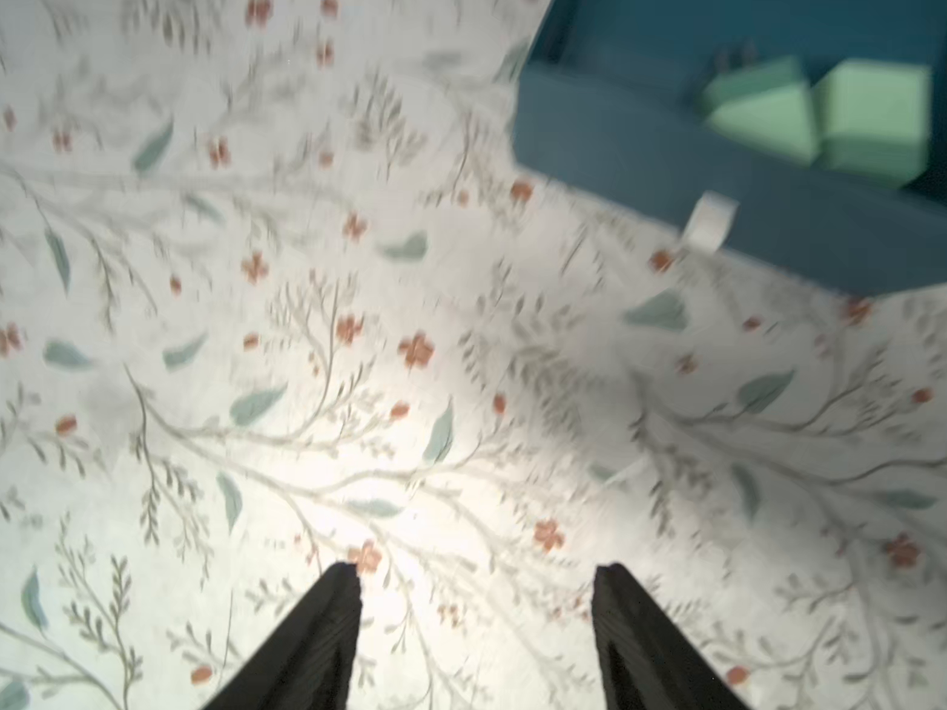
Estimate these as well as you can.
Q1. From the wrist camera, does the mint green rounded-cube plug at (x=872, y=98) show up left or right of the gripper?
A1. right

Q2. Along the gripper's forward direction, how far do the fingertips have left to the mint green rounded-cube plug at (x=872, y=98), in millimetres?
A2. 147

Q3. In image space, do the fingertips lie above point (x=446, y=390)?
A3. no

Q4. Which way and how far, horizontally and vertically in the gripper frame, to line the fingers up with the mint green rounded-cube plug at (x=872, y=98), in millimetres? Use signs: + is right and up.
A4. 169, 102

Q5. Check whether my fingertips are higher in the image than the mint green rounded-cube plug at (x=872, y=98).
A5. no

